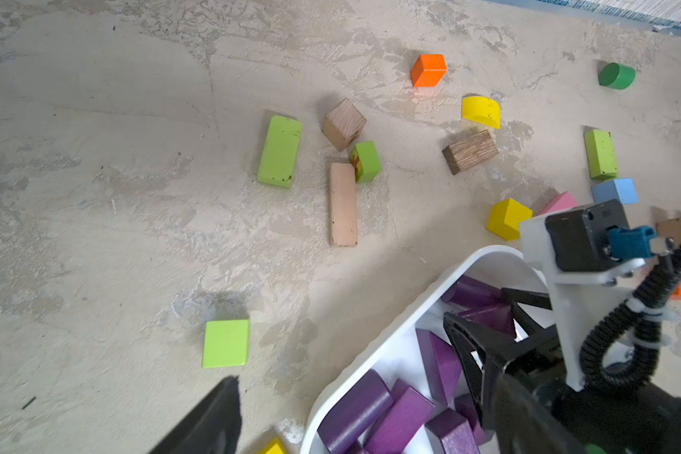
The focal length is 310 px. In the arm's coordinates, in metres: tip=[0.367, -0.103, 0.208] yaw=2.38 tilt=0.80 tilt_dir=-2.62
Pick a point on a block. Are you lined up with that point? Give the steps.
Block: pixel (283, 134)
Spot straight below the gripper: (309, 341)
Error right in the image ≈ -0.033 m
Error up in the image ≈ 0.168 m
Image right, in the arm's axes = (cos(yaw), sin(yaw)) = (cos(2.38), sin(2.38)) = (-0.724, 0.690)
Image up, in the arm's axes = (-sin(yaw), cos(yaw)) = (-0.690, -0.724)
Move = error right × image right + error up × image up = -0.033 × (-0.724, 0.690) + 0.168 × (-0.690, -0.724) = (-0.092, -0.144) m
Target = tip + move = (0.367, -0.103) + (-0.092, -0.144) = (0.275, -0.247) m
Distance to move = √((-0.092)² + (-0.144)²) = 0.171 m
Lined up (within 0.02 m)? 0.171 ≥ 0.02, so no
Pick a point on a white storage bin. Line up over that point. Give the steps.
White storage bin: pixel (493, 264)
Spot straight below the gripper: (309, 341)
Error right in the image ≈ 0.158 m
Error up in the image ≈ 0.059 m
Image right, in the arm's axes = (cos(yaw), sin(yaw)) = (cos(2.38), sin(2.38)) = (-0.724, 0.690)
Image up, in the arm's axes = (-sin(yaw), cos(yaw)) = (-0.690, -0.724)
Move = error right × image right + error up × image up = 0.158 × (-0.724, 0.690) + 0.059 × (-0.690, -0.724) = (-0.155, 0.066) m
Target = tip + move = (0.367, -0.103) + (-0.155, 0.066) = (0.212, -0.037) m
Distance to move = √((-0.155)² + 0.066²) = 0.168 m
Lined up to begin with (within 0.02 m)? 0.168 ≥ 0.02, so no
